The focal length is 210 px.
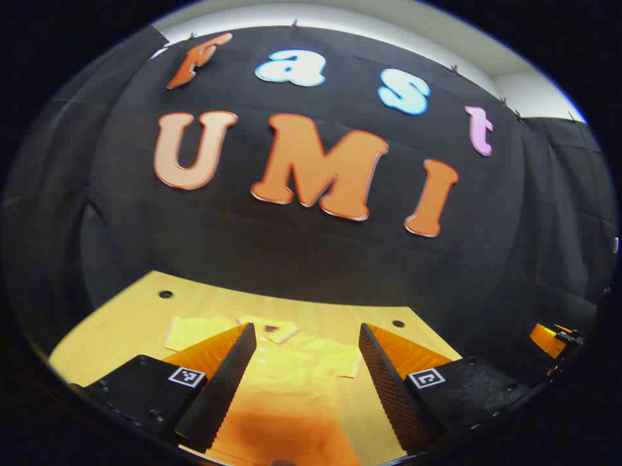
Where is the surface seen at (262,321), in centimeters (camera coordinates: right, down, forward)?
(-15.1, 31.7, 58.3)

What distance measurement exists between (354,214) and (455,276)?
532 mm

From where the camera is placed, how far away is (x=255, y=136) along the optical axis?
0.573m

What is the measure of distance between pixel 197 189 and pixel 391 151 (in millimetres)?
653

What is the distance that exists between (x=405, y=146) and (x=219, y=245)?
72.7cm

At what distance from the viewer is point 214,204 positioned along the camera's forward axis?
63.1cm

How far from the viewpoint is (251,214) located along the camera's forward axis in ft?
2.106

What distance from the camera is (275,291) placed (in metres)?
0.718

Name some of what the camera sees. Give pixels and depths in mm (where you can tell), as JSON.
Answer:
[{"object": "yellow polo shirt", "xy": [289, 382], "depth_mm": 355}, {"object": "small square black-and-white marker", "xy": [186, 377], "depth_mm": 58}, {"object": "black cloth wall", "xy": [308, 246], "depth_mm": 668}, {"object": "light wooden table", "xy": [133, 323]}]

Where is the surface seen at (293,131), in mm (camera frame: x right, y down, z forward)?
(-53, -354, 562)

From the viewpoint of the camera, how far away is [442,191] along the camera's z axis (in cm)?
60.5

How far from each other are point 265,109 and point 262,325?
2.545ft

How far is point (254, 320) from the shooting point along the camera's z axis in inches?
22.99

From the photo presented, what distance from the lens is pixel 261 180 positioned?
0.611 metres

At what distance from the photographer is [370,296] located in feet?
2.334

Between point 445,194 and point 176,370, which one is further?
point 445,194

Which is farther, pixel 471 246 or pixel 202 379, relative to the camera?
pixel 471 246
